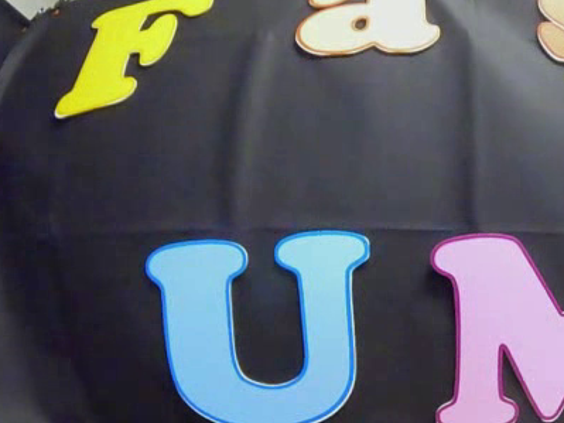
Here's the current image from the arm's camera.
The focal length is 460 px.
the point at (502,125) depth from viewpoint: 0.59 m
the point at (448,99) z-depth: 0.62 m
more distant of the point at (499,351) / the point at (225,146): The point at (225,146)
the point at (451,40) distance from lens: 0.65 m
